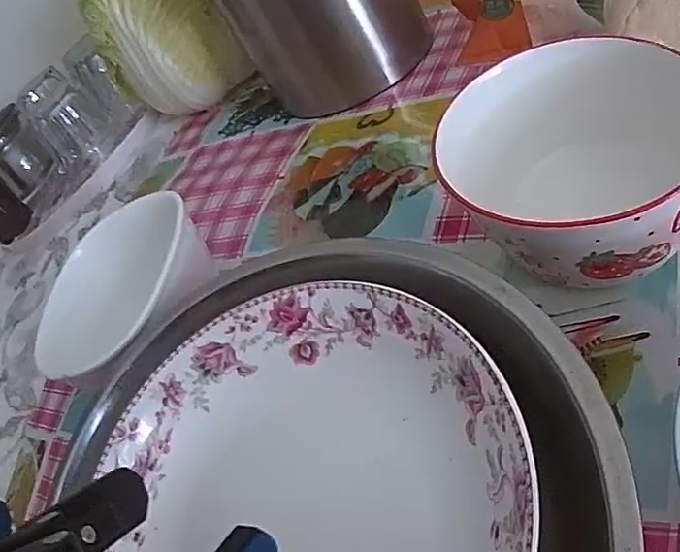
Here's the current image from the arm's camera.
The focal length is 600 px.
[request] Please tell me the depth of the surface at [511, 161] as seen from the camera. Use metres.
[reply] Somewhere near 0.26m.
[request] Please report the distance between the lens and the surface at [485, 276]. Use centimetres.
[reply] Somewhere near 19cm.
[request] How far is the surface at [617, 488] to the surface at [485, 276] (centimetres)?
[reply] Roughly 8cm.
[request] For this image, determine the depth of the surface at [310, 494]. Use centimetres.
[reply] 21cm from the camera.
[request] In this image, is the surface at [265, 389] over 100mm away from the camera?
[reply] yes
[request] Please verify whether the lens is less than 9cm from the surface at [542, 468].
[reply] no
